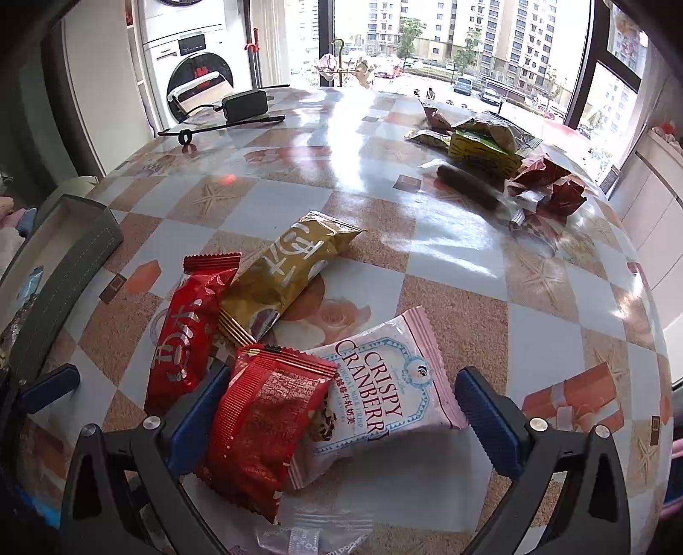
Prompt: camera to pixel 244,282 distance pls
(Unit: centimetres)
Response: 13.0

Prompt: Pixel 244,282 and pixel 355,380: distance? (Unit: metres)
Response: 0.076

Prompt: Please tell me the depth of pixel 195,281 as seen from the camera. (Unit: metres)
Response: 0.120

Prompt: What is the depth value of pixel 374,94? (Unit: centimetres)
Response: 38.4

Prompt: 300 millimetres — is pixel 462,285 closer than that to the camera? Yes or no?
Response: Yes

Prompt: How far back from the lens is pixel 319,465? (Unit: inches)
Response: 3.1

